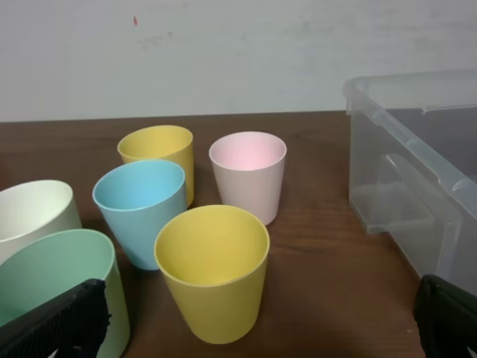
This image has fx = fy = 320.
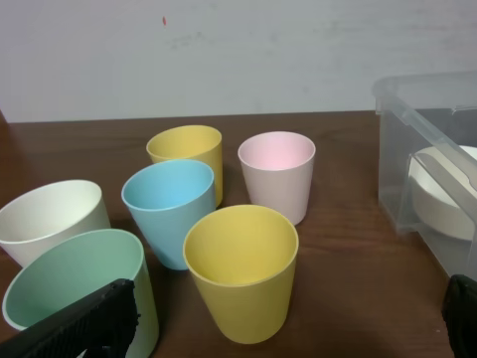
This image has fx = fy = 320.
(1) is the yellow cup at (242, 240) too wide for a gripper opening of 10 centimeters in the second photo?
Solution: No
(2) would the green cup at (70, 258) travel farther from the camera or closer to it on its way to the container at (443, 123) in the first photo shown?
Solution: Farther
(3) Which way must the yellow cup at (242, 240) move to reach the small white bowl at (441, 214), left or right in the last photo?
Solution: Right
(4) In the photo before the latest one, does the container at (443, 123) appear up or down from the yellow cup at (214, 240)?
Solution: Up
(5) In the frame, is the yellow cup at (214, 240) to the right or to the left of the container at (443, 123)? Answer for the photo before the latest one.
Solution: Left
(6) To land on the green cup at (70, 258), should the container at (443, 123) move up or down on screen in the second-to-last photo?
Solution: Down
